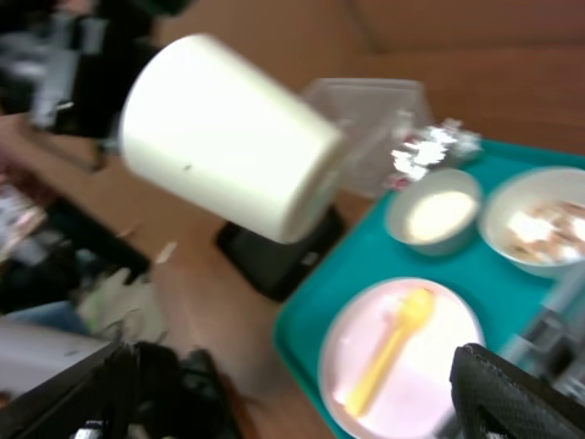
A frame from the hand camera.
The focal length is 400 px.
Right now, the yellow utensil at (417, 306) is 39.1 centimetres from the gripper tips.
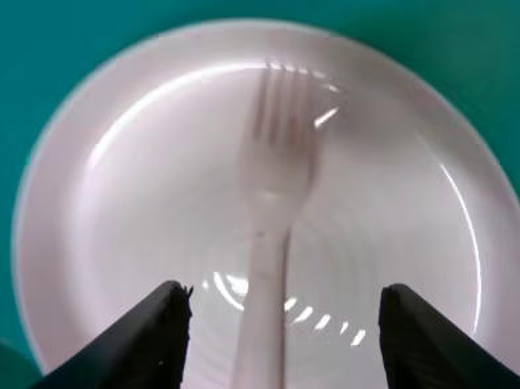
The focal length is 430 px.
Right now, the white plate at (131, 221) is 9.7 centimetres from the gripper tips.
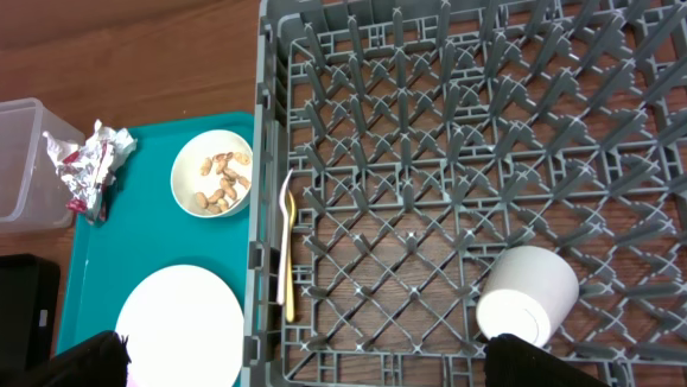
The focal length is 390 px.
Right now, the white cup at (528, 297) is 27.7 centimetres from the gripper tips.
